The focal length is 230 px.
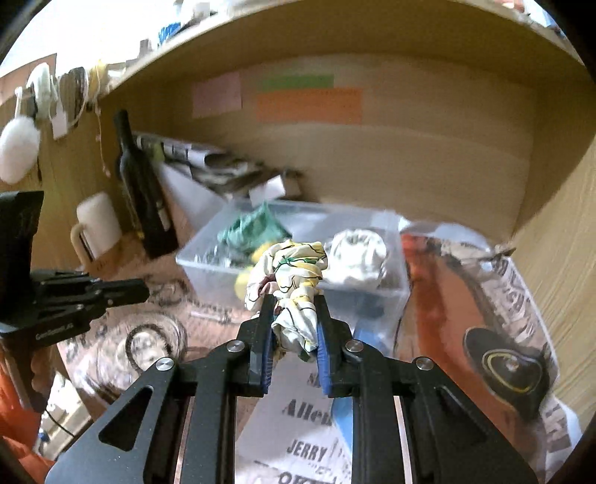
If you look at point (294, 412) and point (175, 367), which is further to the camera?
point (294, 412)

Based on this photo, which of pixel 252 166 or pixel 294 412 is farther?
pixel 252 166

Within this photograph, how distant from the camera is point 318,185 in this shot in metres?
0.430

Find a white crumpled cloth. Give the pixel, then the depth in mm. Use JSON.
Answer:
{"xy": [357, 253], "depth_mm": 208}

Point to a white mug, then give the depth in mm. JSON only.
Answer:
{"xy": [99, 223], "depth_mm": 321}

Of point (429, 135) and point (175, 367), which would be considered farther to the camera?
point (429, 135)

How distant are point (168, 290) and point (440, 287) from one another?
406 mm

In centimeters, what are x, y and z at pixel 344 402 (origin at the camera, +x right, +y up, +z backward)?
(4.8, -14.2, -17.1)

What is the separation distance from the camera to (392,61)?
0.247 metres

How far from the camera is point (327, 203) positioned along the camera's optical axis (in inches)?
17.42

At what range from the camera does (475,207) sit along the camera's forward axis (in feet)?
1.002

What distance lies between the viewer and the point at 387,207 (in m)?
0.392

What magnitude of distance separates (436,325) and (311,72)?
430mm

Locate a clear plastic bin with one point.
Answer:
[387,293]

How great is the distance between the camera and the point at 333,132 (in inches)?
14.29

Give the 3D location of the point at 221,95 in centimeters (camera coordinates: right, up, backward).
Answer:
(-15.2, 32.6, -40.1)

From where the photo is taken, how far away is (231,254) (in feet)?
0.949

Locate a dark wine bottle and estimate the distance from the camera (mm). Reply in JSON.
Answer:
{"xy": [139, 185], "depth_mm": 332}

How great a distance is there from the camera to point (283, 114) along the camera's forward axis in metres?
0.380

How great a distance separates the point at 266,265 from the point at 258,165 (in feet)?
1.181

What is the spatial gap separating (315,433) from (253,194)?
37.7 cm
